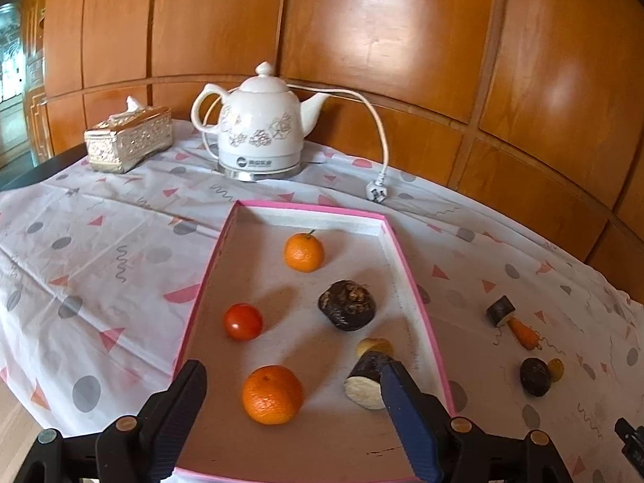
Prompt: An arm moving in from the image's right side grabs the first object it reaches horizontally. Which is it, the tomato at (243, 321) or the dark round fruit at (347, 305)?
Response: the dark round fruit

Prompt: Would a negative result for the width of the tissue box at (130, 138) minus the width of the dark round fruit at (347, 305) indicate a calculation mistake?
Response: yes

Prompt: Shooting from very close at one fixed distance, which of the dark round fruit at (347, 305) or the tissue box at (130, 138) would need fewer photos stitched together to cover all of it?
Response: the dark round fruit

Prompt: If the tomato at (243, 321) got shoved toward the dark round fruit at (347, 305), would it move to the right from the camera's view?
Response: yes

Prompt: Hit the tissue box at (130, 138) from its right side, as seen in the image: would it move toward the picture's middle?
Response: no

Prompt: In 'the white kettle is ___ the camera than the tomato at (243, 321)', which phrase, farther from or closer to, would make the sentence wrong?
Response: closer to

